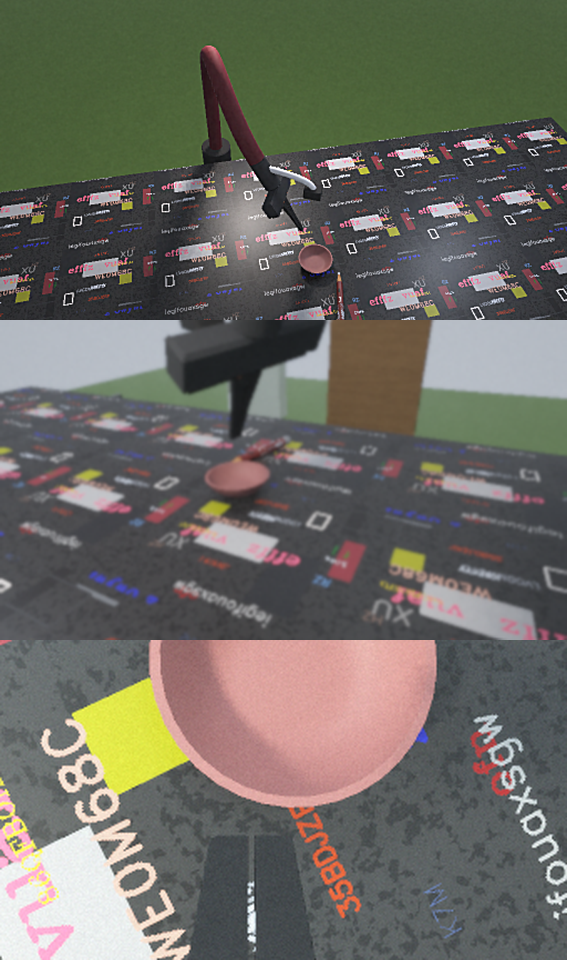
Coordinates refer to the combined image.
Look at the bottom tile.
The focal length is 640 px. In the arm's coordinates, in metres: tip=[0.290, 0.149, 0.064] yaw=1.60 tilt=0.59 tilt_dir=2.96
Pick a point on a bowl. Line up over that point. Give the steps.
Bowl: pixel (293, 660)
Going straight down, the gripper lands at: (210, 805)
Offset right in the image ≈ 0.026 m
Offset up in the image ≈ 0.046 m
Image right, in the arm's axes = (cos(yaw), sin(yaw)) = (cos(1.60), sin(1.60)) = (-0.029, 1.000)
Image up, in the arm's axes = (-sin(yaw), cos(yaw)) = (-1.000, -0.029)
Move = offset right * image right + offset up * image up = 0.026 * (-0.029, 1.000) + 0.046 * (-1.000, -0.029) = (-0.047, 0.025) m
Goal = tip + move = (0.290, 0.149) + (-0.047, 0.025) = (0.243, 0.174) m
Length of the move = sqrt((-0.047)^2 + 0.025^2) = 0.053 m
Lined up before moving (within 0.02 m)? 0.053 >= 0.02, so no
